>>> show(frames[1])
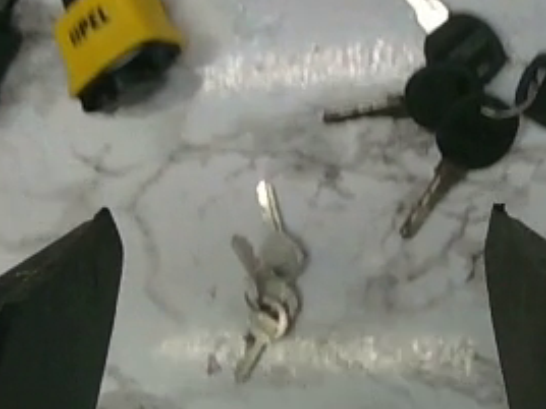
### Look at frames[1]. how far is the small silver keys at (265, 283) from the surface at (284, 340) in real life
0.9 in.

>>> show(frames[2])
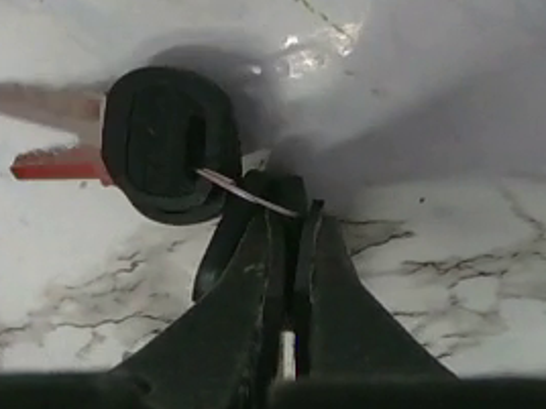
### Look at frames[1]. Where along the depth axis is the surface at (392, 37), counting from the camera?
11.6 in.

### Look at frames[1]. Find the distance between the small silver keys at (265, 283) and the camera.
12.8 in.

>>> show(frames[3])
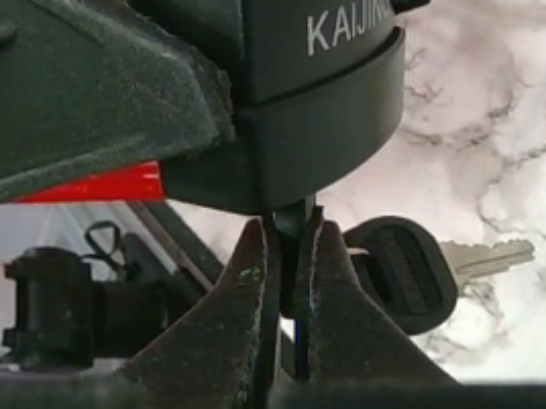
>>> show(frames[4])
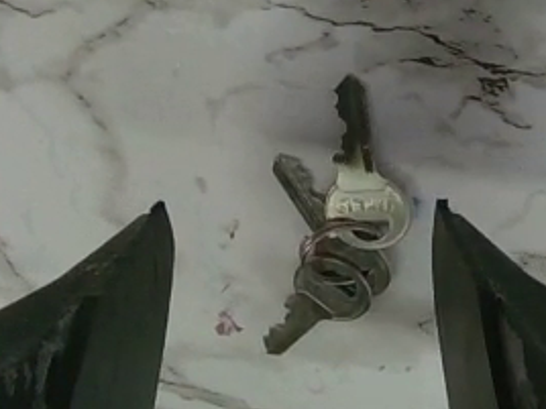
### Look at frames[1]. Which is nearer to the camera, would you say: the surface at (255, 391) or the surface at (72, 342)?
The surface at (72, 342).

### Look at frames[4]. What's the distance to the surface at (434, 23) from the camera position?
5.9 in.

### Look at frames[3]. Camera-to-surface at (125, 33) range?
4.2 in.

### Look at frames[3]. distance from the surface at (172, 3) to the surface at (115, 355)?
22.5 in.

